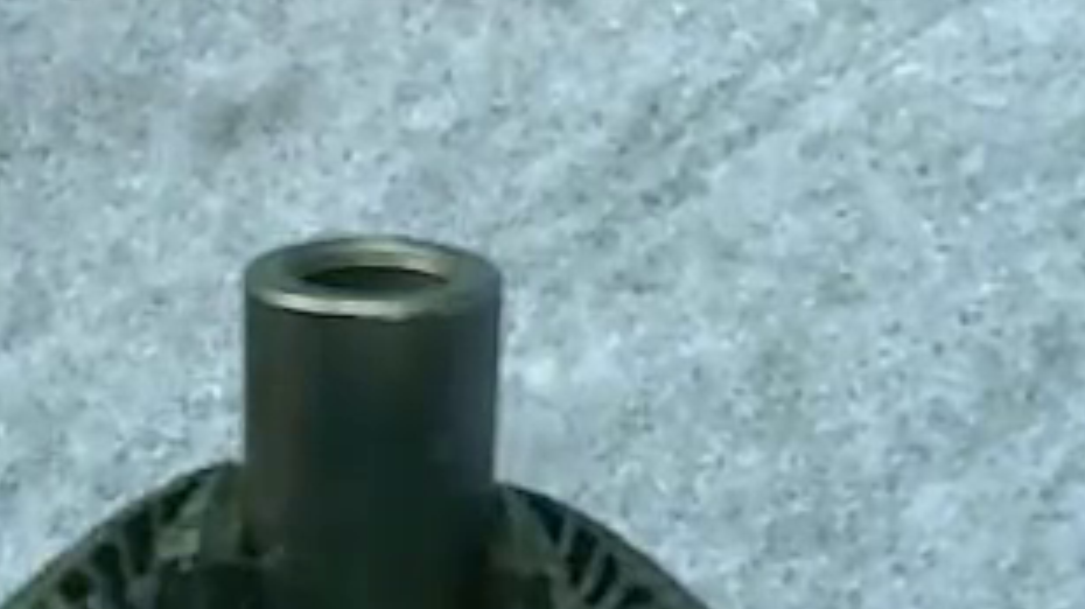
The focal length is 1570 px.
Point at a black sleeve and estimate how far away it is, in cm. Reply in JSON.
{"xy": [365, 425], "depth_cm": 11.1}
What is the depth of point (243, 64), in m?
0.207
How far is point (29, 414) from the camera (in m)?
0.203
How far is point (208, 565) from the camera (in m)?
0.113
